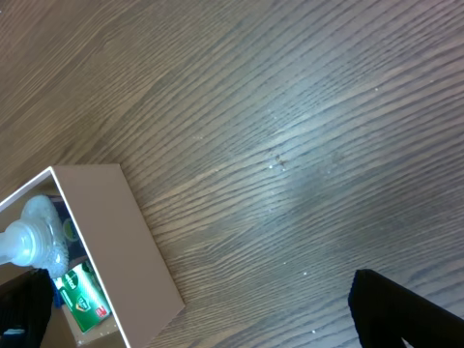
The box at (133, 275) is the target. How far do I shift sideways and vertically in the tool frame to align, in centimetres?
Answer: left by 6.3cm, down by 15.0cm
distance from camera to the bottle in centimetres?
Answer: 27.8cm
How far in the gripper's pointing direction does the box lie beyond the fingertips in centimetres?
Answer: 16.7cm
